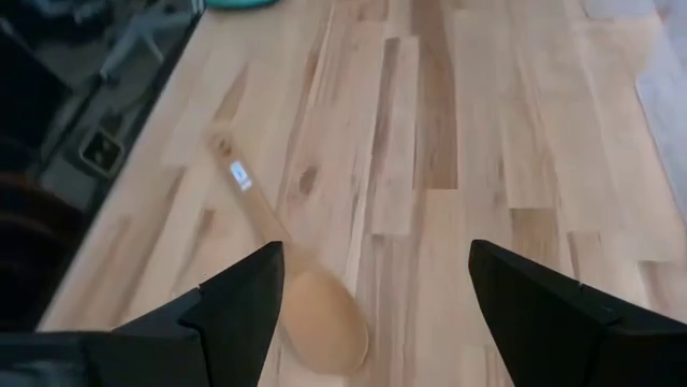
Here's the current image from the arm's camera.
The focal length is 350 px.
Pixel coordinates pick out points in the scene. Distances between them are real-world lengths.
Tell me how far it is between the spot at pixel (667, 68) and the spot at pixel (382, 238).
Around 35.0 centimeters, point to point.
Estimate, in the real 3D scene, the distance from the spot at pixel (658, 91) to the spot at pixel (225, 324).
Roughly 45.8 centimeters.
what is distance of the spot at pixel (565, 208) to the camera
30.9 centimeters.
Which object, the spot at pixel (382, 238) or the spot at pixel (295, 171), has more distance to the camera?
The spot at pixel (295, 171) is the more distant one.
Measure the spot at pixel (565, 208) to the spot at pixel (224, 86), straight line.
I'd say 43.3 centimeters.
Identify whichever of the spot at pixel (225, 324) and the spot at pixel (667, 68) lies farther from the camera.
The spot at pixel (667, 68), it's more distant.
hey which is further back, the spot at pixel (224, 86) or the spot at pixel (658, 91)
The spot at pixel (224, 86), by depth.
